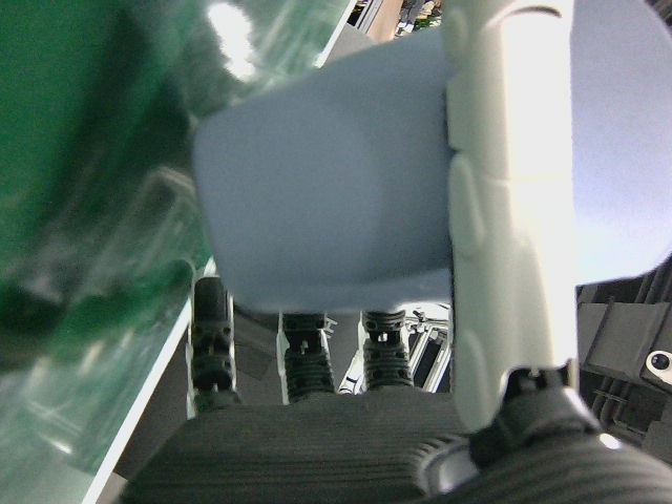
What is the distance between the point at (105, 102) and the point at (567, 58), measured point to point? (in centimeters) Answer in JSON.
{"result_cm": 7.7}
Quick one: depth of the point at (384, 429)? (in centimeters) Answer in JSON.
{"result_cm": 8.5}
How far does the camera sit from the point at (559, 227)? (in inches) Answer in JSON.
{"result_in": 2.8}
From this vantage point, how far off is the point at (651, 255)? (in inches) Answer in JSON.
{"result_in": 3.6}
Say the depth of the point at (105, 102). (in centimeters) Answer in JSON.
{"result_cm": 8.8}
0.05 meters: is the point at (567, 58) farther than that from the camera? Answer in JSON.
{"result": true}
